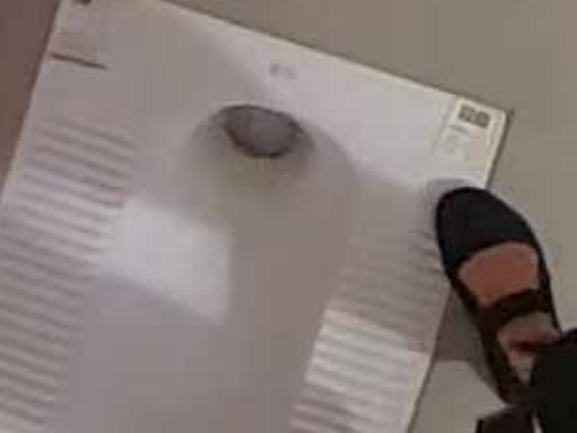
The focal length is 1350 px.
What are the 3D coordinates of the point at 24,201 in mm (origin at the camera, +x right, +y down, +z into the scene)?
(-257, -15, 1312)

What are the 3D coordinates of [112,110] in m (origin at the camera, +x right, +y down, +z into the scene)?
(-0.174, -0.105, 1.329)

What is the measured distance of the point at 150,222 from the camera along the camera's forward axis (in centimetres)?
135.9

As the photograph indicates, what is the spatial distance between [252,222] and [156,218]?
0.105 metres

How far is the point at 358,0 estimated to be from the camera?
1348mm

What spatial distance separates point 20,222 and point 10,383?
158mm

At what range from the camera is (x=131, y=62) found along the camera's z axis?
1.327m

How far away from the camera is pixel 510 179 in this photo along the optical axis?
130.0 cm

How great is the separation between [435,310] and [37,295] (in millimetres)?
389

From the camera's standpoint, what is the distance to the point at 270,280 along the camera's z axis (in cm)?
140.6

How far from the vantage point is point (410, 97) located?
1.312 m

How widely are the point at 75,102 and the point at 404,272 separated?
0.361 meters

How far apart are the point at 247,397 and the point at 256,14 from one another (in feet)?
1.302

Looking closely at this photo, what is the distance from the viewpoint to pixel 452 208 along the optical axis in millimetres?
1296

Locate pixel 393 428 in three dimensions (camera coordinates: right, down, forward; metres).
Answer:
(0.101, 0.204, 1.312)

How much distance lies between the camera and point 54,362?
1.324 metres

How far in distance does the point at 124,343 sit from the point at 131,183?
16.0 cm

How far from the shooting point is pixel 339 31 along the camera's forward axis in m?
1.378
